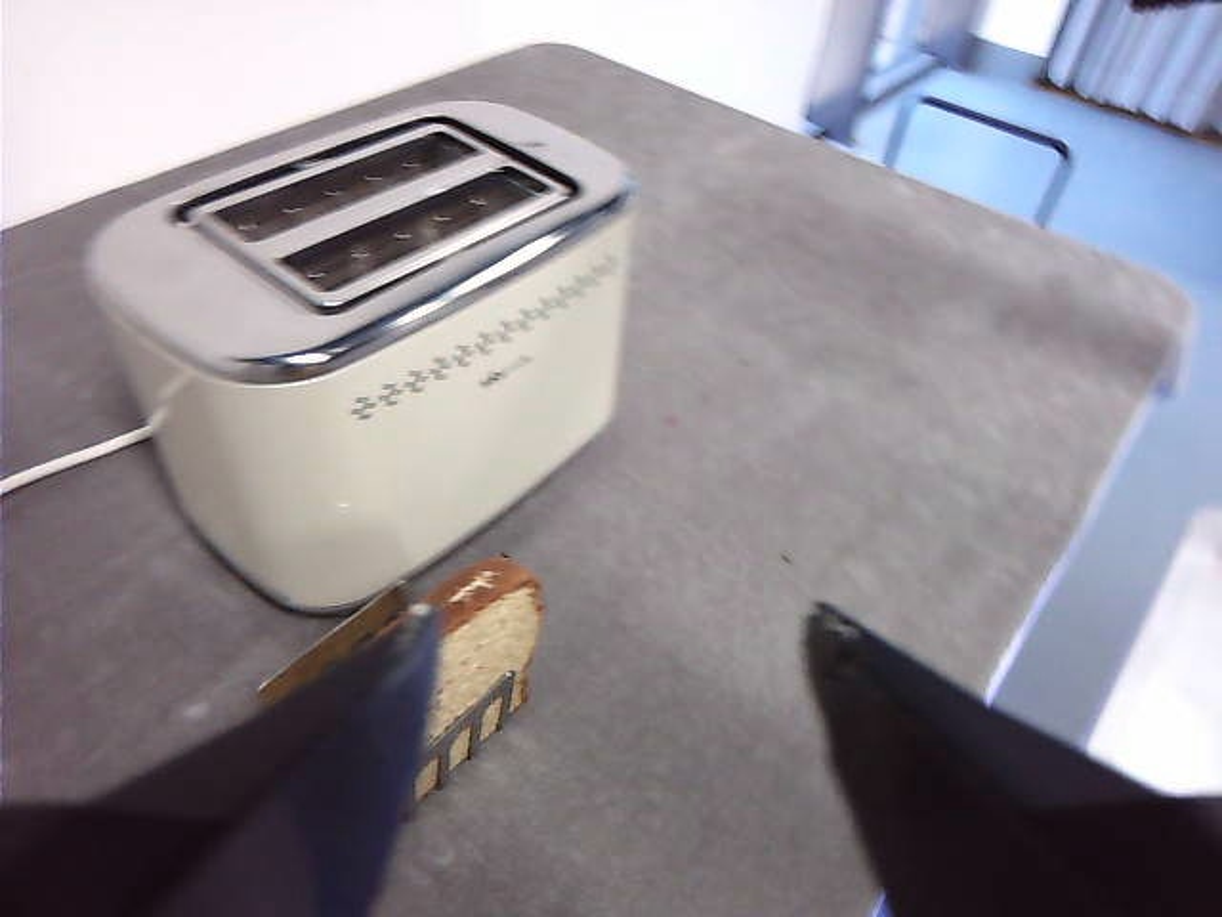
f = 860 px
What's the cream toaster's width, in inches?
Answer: Roughly 9.8 inches.
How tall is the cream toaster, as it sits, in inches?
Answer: Roughly 7.1 inches.
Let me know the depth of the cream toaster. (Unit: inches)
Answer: Roughly 13.5 inches.
